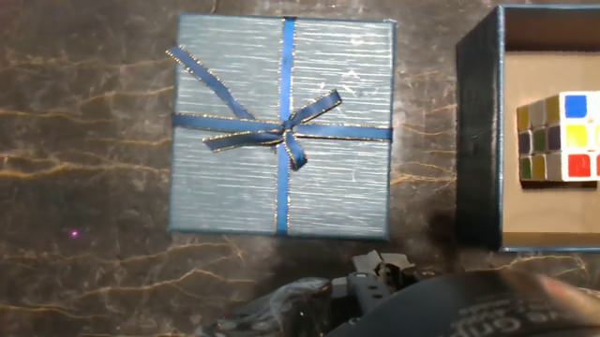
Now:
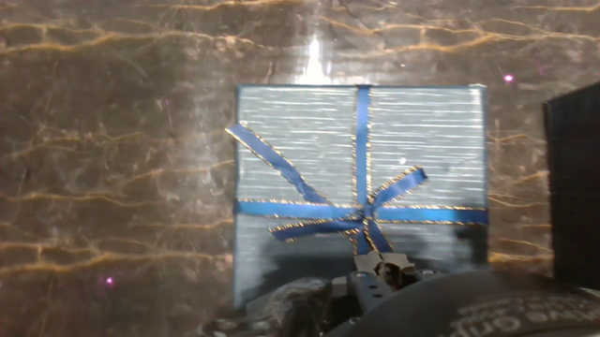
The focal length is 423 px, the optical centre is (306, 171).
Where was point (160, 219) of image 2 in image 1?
[113, 135]
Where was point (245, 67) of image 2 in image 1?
[191, 3]
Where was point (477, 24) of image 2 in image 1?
out of view
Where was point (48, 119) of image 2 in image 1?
[15, 45]
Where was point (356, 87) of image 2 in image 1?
[284, 18]
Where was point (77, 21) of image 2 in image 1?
out of view
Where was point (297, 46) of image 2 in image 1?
out of view
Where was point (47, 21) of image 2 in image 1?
out of view
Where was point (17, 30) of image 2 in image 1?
out of view
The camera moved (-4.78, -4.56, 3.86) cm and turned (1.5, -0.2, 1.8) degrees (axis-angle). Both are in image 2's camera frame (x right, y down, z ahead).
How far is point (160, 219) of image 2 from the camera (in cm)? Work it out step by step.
Match in image 1: (113, 135)
Lens distortion: small
Without the rotation = (113, 135) rotated by (-1.5, 0.2, -1.8) degrees = (114, 152)
Shift in y = 152 - 219 = -67 px
Pixels from centre = 152 - 171 = -19 px
Depth = (focal length * move down - pixels from centre * move ahead) / shift = (423 * (-4.56) - (-19) * 3.86) / (-67) = (-1928.88 - (-73.34)) / (-67) = -1855.54 / (-67) = 27.7 cm
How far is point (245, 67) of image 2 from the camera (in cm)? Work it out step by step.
Match in image 1: (191, 3)
Lens distortion: small
Without the rotation = (191, 3) rotated by (-1.5, 0.2, -1.8) degrees = (189, 19)
Shift in x = 189 - 245 = -56 px
Pixels from centre = 189 - 306 = -117 px
Depth = (focal length * move right - pixels from centre * move ahead) / shift = (423 * (-4.78) - (-117) * 3.86) / (-56) = (-2021.94 - (-451.62)) / (-56) = -1570.32 / (-56) = 28.0 cm
